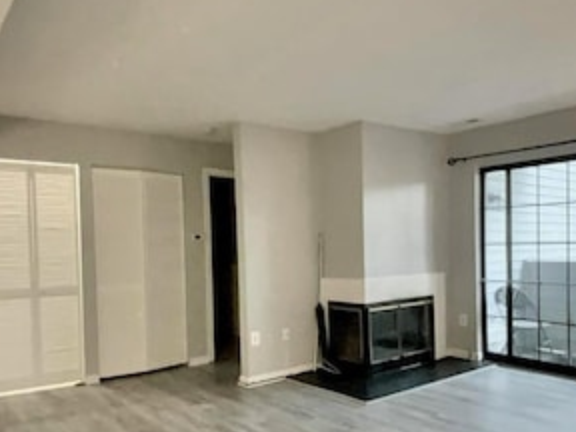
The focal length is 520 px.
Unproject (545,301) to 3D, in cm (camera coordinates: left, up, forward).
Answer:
(-271, -91, 525)

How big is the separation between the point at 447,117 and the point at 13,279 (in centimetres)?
439

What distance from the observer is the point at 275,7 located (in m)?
2.79

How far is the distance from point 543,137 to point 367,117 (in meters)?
1.74

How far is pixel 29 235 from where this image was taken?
4.97m

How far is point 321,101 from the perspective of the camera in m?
4.56

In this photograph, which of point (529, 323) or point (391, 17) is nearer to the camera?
point (391, 17)

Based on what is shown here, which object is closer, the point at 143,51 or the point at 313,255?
the point at 143,51

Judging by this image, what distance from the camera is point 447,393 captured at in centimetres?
437

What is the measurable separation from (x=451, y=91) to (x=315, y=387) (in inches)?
114

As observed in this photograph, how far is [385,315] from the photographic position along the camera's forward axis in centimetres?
524

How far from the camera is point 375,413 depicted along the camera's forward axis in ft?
12.9

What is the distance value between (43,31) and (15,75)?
898 mm

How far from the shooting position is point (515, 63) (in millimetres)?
3675

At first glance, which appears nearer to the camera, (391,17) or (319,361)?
(391,17)

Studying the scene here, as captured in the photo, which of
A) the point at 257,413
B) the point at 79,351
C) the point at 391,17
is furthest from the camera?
the point at 79,351

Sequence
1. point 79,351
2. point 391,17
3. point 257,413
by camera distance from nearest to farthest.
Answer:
1. point 391,17
2. point 257,413
3. point 79,351

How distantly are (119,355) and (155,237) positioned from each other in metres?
1.26

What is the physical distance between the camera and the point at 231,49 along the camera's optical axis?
11.0 feet

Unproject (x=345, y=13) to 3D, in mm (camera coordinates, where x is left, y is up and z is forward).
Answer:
(-318, 1063, 2875)

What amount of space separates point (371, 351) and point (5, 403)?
10.9ft

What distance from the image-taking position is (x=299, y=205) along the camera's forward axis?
221 inches

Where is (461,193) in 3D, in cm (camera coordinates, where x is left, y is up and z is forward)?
(-199, 23, 587)
